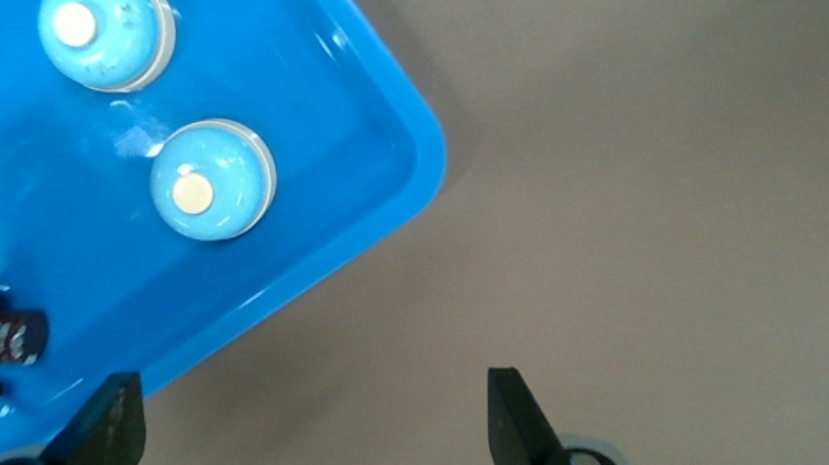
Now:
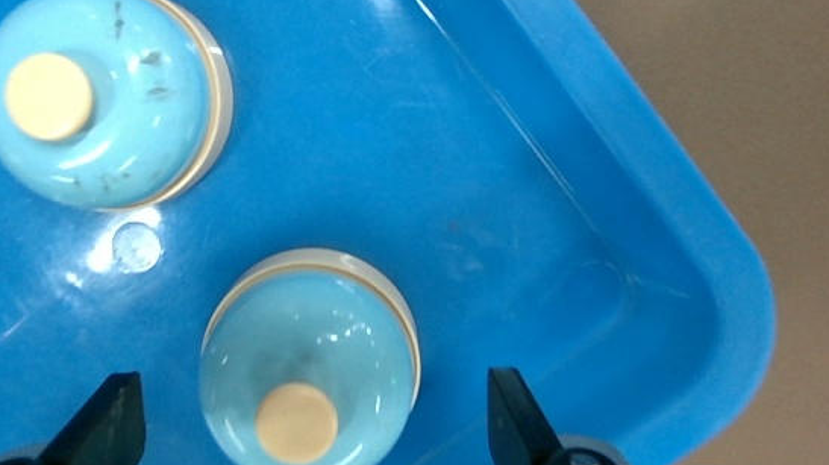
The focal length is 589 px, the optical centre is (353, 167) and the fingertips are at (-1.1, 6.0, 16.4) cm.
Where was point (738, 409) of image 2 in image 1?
[431, 198]
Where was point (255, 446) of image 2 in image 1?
[171, 203]
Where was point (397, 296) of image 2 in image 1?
[261, 145]
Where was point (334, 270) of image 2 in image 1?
[223, 126]
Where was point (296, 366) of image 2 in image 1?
[195, 166]
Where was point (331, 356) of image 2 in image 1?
[212, 163]
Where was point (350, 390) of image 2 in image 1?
[221, 179]
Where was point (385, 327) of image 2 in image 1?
[244, 153]
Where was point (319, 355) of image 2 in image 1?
[206, 162]
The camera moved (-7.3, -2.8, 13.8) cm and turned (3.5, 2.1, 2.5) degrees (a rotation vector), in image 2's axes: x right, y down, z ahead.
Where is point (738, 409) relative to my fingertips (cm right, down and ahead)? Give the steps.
Same point in image 1: (431, 198)
Lens distortion: small
Without the rotation = (431, 198) rotated by (-3.5, -2.1, -2.5) degrees = (412, 231)
Disparity in x = 412 − 738 = -326 px
Pixels from centre = 412 − 353 = 59 px
Depth = (focal length × move right − pixels from centre × move ahead) ÷ disparity = (589 × (-7.3) − 59 × 13.8) ÷ (-326) = (-4299.7 − 814.2) ÷ (-326) = -5113.9 ÷ (-326) = 15.7 cm
Right of the camera ≈ 10.4 cm
Down from the camera ≈ 6.6 cm
From the fingertips = (right, down, depth) − fingertips = (10.4, 6.6, 15.7) − (-1.1, 6.0, 16.4) = (11.5, 0.6, -0.7) cm
Between the fingers? no
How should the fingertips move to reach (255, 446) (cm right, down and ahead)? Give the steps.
Same point in image 1: (171, 203)
Lens distortion: small
Without the rotation = (171, 203) rotated by (-3.5, -2.1, -2.5) degrees = (148, 248)
Disparity in y = 248 − 446 = -198 px
Pixels from centre = 248 − 167 = 81 px
Depth = (focal length × move down − pixels from centre × move ahead) ÷ disparity = (589 × (-2.8) − 81 × 13.8) ÷ (-198) = (-1649.2 − 1117.8) ÷ (-198) = -2767 ÷ (-198) = 14.0 cm
Right of the camera = (x − centre x) × depth ÷ focal length = (255 − 353) × 14.0 ÷ 589 = -2.3 cm
Down from the camera = (y − centre y) × depth ÷ focal length = (446 − 167) × 14.0 ÷ 589 = 6.6 cm
From the fingertips = (right, down, depth) − fingertips = (-2.3, 6.6, 14.0) − (-1.1, 6.0, 16.4) = (-1.2, 0.6, -2.4) cm
Between the fingers? yes
